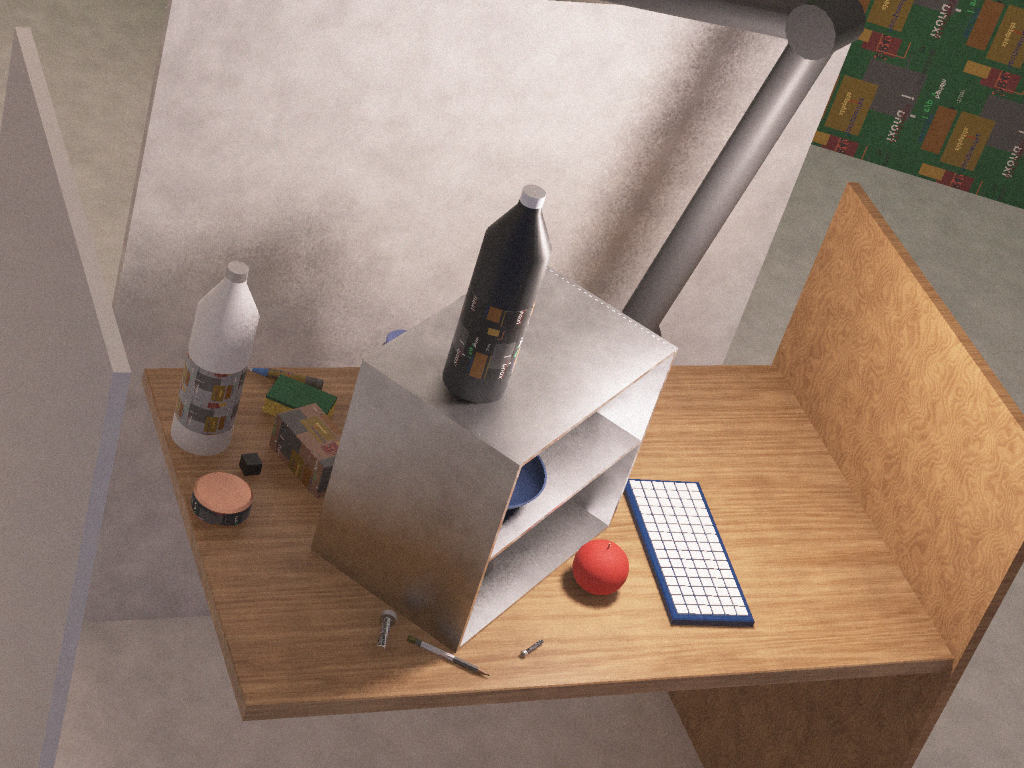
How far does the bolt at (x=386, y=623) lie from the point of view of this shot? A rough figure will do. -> 3.1 m
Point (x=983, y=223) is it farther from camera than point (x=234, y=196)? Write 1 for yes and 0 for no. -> 1
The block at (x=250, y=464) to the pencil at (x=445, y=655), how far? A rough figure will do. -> 0.4 m
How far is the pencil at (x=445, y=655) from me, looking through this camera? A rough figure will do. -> 3.0 m
